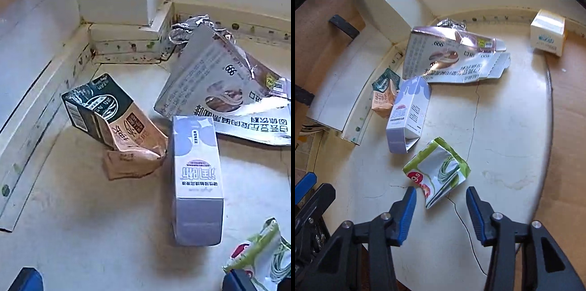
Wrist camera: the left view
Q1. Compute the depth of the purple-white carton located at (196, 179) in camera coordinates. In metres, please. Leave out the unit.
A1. 0.226

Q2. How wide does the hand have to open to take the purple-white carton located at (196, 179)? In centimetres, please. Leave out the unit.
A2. 3.7

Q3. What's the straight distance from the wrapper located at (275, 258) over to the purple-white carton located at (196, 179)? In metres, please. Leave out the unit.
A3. 0.086

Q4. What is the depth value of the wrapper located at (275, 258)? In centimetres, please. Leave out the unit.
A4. 21.7

